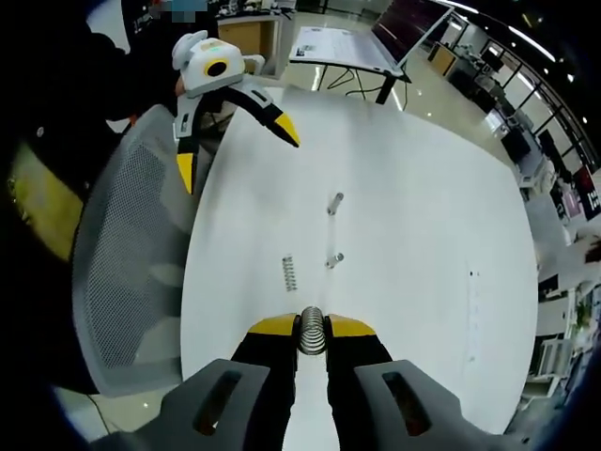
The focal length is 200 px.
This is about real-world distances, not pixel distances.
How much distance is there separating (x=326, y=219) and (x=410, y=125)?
418 millimetres

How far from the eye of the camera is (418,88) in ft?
6.65

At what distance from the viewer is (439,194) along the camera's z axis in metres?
0.39

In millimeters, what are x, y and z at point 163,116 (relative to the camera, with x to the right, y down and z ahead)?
(-235, -184, 219)

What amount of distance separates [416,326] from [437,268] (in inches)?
4.83

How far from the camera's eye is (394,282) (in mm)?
313

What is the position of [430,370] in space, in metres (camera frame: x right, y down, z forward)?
(0.238, 0.276, 0.260)

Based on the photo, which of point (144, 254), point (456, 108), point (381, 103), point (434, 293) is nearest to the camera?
point (144, 254)

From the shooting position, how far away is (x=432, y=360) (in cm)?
26.8

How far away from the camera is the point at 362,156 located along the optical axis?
0.40m

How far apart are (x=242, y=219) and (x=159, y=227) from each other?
0.497ft

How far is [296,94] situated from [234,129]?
0.673 feet

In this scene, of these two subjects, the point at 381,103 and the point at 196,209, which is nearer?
the point at 196,209

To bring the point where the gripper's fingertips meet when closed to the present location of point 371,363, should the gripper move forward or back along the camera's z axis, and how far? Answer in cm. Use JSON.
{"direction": "back", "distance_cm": 6.5}

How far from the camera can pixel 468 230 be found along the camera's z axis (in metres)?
0.38

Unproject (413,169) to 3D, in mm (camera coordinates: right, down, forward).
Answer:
(247, -141, 407)

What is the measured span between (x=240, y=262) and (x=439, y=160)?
543 mm

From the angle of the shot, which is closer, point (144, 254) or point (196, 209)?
point (144, 254)

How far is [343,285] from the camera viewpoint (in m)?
0.30

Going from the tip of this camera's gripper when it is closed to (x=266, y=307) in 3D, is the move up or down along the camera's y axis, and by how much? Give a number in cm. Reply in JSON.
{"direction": "down", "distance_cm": 5.5}

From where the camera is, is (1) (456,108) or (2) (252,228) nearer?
(2) (252,228)

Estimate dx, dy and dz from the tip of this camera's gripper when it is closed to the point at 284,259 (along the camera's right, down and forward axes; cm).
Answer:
(-4.2, -1.5, 17.7)

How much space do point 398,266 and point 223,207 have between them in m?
0.32

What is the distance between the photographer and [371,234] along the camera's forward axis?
0.34m

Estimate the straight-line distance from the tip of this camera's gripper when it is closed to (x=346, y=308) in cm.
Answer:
18.4

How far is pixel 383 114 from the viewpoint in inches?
18.41

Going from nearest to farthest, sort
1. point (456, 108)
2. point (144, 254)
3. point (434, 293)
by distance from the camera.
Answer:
point (144, 254)
point (434, 293)
point (456, 108)
